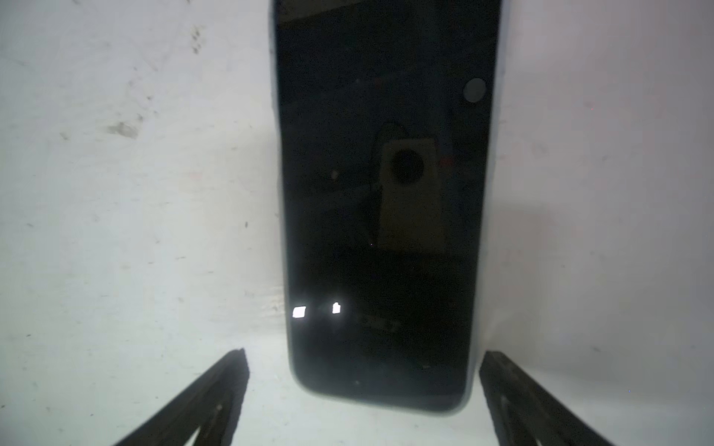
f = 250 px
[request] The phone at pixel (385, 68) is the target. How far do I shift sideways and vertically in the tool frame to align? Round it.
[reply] Right 0.01 metres and up 0.09 metres.
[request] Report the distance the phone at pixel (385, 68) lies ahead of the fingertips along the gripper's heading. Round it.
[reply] 0.04 metres.
